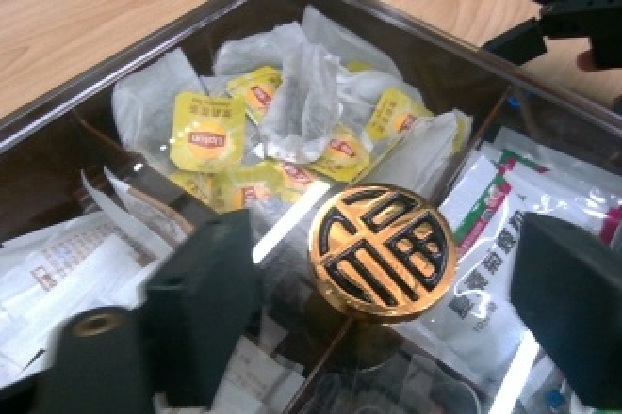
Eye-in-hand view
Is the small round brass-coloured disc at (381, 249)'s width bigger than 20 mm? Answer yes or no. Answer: Yes
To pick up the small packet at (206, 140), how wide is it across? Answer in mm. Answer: Approx. 28 mm
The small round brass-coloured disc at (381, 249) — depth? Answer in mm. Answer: Approx. 89 mm
